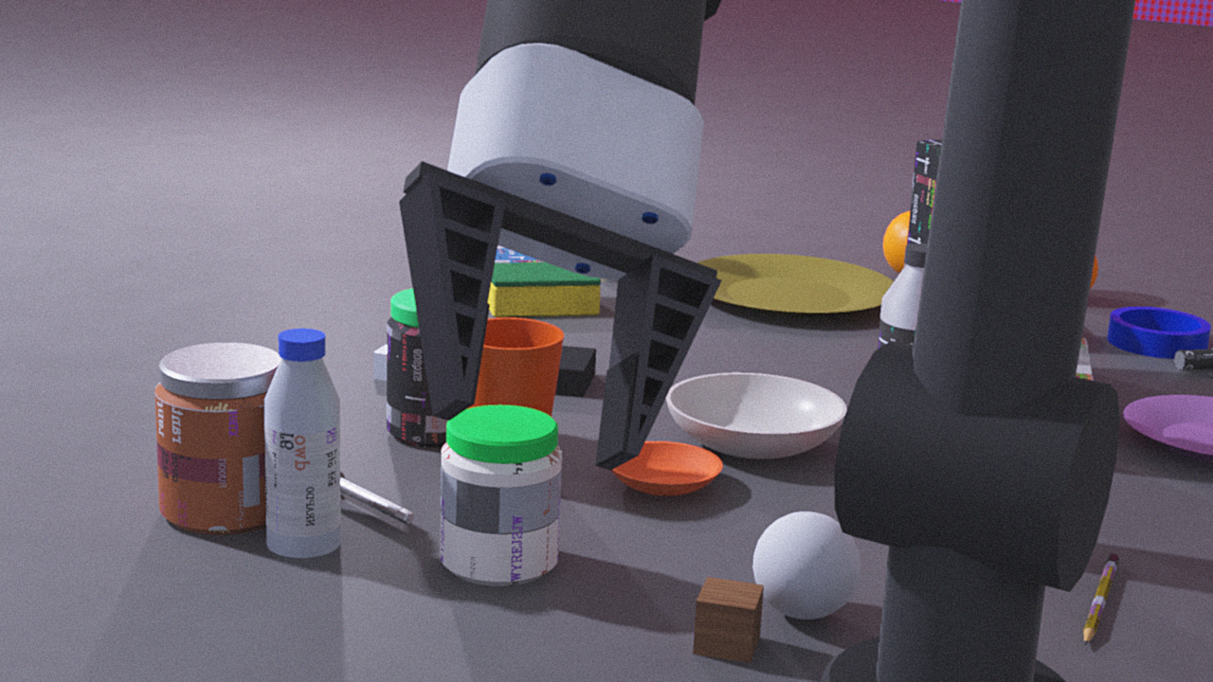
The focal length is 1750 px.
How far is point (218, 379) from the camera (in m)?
1.144
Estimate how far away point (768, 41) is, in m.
3.681
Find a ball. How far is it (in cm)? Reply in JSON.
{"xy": [806, 565], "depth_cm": 105.9}
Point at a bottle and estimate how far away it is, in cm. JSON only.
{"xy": [302, 450], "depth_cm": 112.6}
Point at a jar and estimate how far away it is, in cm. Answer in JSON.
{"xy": [500, 495], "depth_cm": 109.5}
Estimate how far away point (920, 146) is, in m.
1.526
